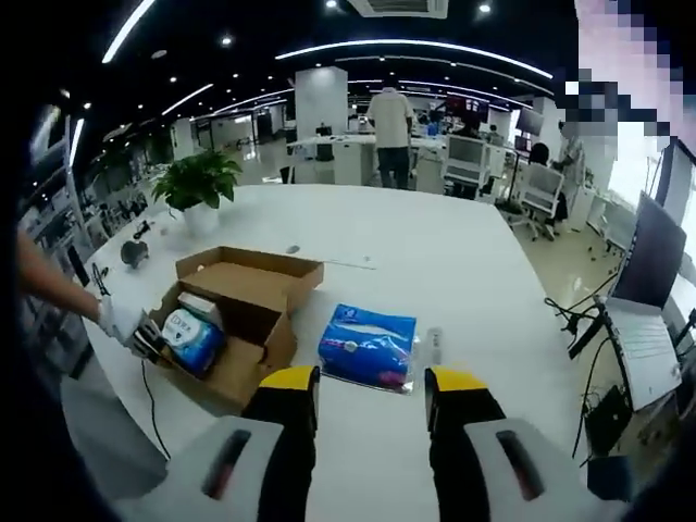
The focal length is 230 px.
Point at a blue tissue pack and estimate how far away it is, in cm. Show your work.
Position in the image: (353, 353)
Opposite edges: (322, 338), (410, 355)
Apparent size = sqrt((410 - 322)^2 + (355 - 338)^2) = 90 px
Physical size ≈ 12.7 cm
Distance = focal length * physical size / apparent size = 230 * 12.7 / 90 = 32.5 cm
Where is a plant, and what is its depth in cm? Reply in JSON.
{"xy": [199, 178], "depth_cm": 59.5}
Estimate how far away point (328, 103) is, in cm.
455.6
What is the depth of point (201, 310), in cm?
34.1
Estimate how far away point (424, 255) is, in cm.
59.7
